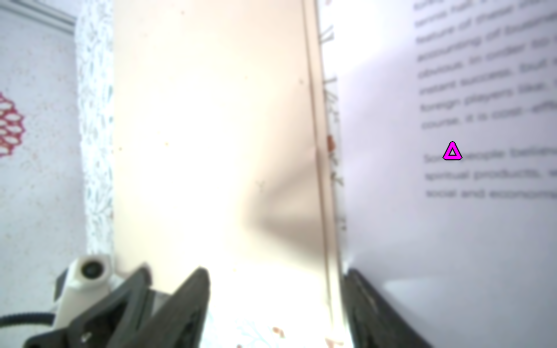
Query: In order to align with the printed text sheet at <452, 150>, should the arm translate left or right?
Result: Right.
